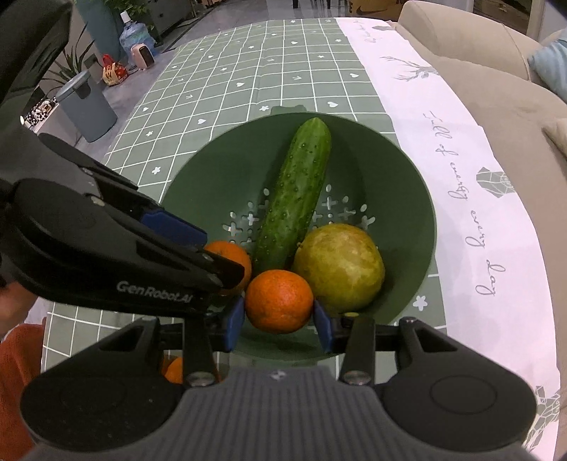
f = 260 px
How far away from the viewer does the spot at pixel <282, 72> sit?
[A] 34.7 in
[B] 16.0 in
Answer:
[B] 16.0 in
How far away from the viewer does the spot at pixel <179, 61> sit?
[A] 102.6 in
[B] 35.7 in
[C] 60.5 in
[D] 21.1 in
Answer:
[D] 21.1 in
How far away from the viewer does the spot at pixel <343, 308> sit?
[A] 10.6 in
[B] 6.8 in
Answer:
[B] 6.8 in
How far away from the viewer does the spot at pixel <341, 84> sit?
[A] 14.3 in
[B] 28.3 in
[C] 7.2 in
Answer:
[A] 14.3 in
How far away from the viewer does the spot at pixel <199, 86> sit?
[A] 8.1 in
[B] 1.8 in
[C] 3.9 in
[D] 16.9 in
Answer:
[D] 16.9 in
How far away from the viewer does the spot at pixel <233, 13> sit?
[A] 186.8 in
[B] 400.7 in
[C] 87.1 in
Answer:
[C] 87.1 in
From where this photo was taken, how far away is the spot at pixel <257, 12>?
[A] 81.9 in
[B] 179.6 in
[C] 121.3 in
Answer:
[A] 81.9 in
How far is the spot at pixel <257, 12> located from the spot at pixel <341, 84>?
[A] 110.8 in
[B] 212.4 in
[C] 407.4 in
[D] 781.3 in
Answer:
[A] 110.8 in
